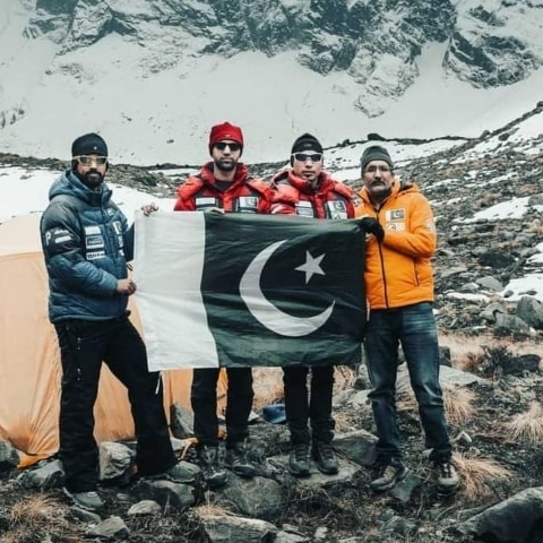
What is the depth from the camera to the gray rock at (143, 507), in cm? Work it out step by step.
Edge pixels: (126, 511), (161, 507)
Physical size parallel to the image plane ≈ 23.6 cm
Size in the image = √((161 - 126)² + (511 - 507)²) = 35 px
Focal length ≈ 680 px
Depth = focal length × physical size / size in the image = 680 × 23.6 / 35 = 458.5 cm
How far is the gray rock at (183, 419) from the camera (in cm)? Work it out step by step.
Edge pixels: (179, 404), (179, 438)
Physical size parallel to the image plane ≈ 31.2 cm
Size in the image = 438 - 404 = 34 px
Depth = focal length × physical size / size in the image = 680 × 31.2 / 34 = 624.0 cm
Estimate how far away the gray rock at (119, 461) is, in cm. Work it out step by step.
Edge pixels: (109, 441), (109, 481)
Physical size parallel to the image plane ≈ 29.8 cm
Size in the image = 481 - 441 = 40 px
Depth = focal length × physical size / size in the image = 680 × 29.8 / 40 = 506.6 cm
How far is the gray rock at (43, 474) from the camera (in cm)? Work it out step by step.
Edge pixels: (18, 483), (62, 468)
Physical size parallel to the image plane ≈ 33.7 cm
Size in the image = √((62 - 18)² + (483 - 468)²) = 46 px
Depth = focal length × physical size / size in the image = 680 × 33.7 / 46 = 498.2 cm
